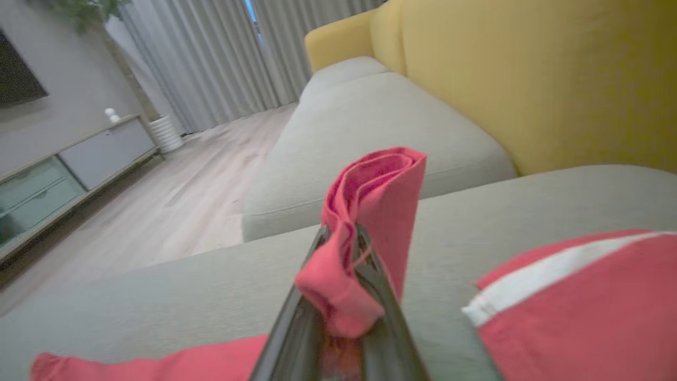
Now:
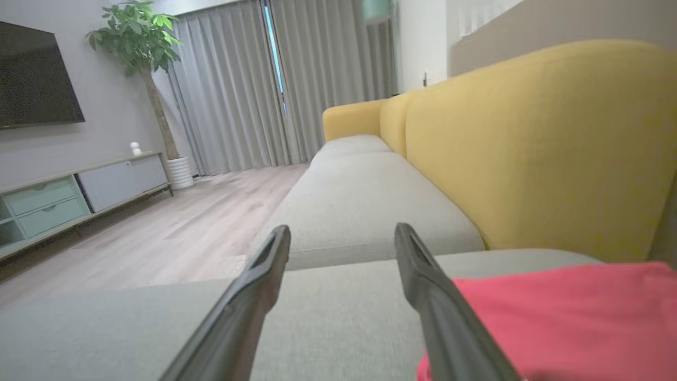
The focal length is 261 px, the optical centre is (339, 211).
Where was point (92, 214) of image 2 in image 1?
[86, 192]
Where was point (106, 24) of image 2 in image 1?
out of view
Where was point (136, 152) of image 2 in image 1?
[114, 119]
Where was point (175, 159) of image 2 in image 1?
[157, 119]
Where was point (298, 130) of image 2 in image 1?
[281, 65]
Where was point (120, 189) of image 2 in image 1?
[107, 162]
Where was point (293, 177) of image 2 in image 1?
[284, 119]
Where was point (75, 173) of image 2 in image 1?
[55, 154]
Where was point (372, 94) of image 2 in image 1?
[358, 6]
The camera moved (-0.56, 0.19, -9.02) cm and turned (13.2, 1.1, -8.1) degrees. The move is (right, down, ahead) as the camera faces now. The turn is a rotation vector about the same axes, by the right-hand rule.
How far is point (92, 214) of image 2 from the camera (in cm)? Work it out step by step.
Same point in image 1: (86, 192)
Lens distortion: too large to triangulate
Depth ≈ 190.8 cm
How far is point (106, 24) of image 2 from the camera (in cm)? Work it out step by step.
Same point in image 1: out of view, so can't triangulate
Depth ≈ 245.9 cm
